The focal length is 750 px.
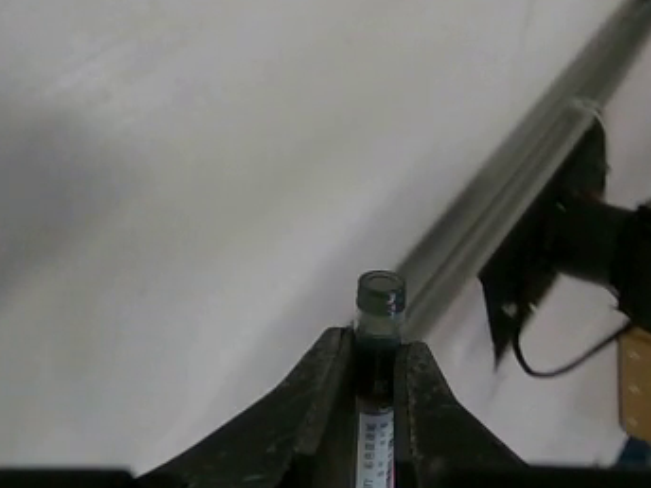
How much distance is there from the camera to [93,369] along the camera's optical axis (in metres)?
0.279

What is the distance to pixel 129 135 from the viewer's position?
266 millimetres

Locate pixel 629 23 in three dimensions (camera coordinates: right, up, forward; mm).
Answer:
(273, 199, 648)

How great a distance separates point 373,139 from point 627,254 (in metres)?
0.230

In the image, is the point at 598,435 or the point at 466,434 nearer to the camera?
the point at 466,434

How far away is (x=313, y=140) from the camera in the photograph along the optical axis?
340 millimetres

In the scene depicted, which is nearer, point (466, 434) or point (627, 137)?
point (466, 434)

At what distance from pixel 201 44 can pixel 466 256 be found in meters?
0.259

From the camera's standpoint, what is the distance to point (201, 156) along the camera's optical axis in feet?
0.961

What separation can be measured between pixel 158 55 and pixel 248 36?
0.044 m

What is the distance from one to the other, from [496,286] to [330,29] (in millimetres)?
249

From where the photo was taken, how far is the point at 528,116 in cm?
51.0

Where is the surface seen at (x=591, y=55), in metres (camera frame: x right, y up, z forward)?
(0.209, 0.149, 0.571)

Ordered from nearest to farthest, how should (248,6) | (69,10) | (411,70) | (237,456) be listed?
(237,456), (69,10), (248,6), (411,70)

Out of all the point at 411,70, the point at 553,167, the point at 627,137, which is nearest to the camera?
the point at 411,70

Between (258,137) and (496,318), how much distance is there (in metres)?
0.282

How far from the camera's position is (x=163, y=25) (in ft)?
0.869

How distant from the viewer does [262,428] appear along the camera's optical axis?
0.310 feet

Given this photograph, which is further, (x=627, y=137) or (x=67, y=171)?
(x=627, y=137)

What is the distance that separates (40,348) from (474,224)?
11.83 inches

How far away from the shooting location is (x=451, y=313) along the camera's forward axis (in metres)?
0.475

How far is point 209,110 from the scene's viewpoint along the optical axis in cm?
29.0

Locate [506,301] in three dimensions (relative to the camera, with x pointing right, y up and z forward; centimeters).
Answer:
(13.3, -4.2, 53.5)
